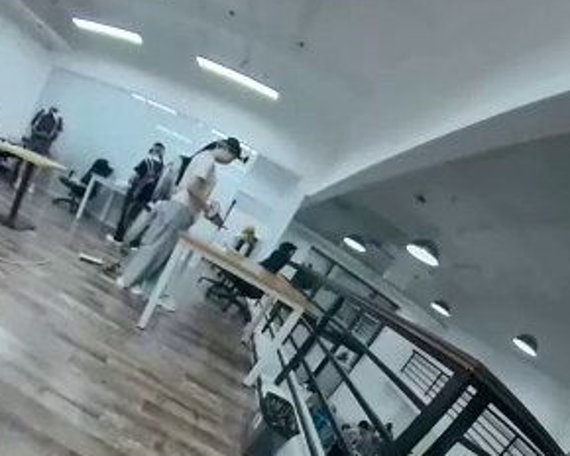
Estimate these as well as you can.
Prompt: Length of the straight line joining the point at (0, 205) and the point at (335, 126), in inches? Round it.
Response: around 196 inches

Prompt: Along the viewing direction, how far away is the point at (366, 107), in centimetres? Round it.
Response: around 477 centimetres

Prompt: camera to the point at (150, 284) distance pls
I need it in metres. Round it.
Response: around 2.52 metres

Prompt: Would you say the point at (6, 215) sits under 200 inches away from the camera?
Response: yes

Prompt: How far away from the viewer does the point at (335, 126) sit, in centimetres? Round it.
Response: around 522 centimetres

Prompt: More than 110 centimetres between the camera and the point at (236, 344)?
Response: yes

